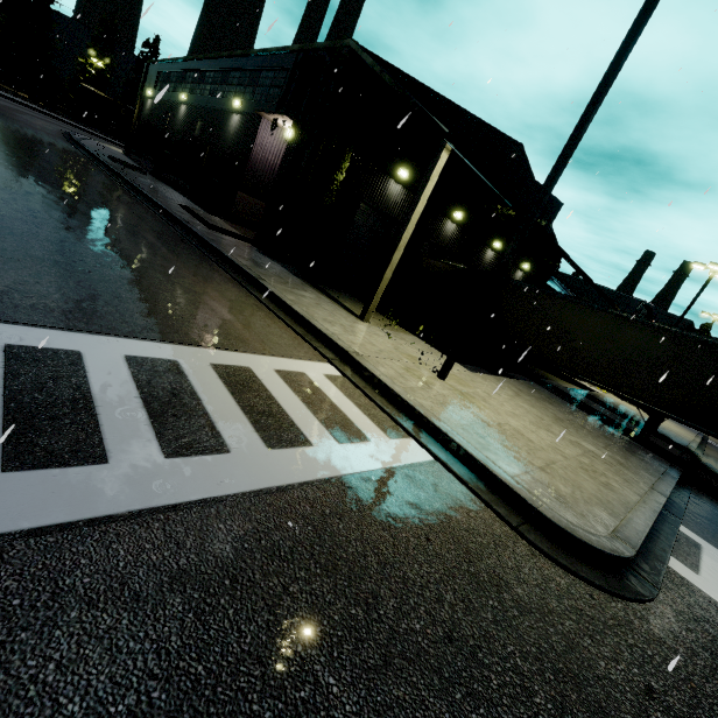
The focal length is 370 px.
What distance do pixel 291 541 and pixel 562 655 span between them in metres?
2.52

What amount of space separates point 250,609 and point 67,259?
263 inches

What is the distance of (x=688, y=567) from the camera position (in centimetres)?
608

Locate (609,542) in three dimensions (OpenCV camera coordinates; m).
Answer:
(3.26, 2.40, 4.93)

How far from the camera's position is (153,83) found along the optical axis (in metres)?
30.1

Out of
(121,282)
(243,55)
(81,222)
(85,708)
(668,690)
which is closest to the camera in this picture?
(85,708)

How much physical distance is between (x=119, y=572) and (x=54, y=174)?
15614mm

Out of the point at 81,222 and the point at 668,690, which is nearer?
the point at 668,690

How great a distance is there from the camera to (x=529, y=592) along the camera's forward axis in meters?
3.79

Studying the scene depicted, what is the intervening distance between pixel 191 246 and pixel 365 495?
10.6 meters

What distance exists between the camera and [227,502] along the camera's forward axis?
312 centimetres

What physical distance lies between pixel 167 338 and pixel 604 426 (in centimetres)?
1413

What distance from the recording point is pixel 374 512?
3.85 m

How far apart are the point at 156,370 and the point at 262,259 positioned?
1009 centimetres

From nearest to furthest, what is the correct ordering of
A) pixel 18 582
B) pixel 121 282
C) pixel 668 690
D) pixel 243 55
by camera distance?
pixel 18 582, pixel 668 690, pixel 121 282, pixel 243 55

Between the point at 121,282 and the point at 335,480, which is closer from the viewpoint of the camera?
the point at 335,480

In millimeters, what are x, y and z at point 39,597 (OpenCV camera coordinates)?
(-1711, 1274, 1977)

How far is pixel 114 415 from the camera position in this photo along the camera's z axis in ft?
11.3

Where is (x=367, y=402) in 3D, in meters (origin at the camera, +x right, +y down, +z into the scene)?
(0.14, 0.75, 6.42)

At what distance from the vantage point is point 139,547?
245cm

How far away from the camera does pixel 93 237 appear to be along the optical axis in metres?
8.09

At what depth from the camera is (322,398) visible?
19.0 feet
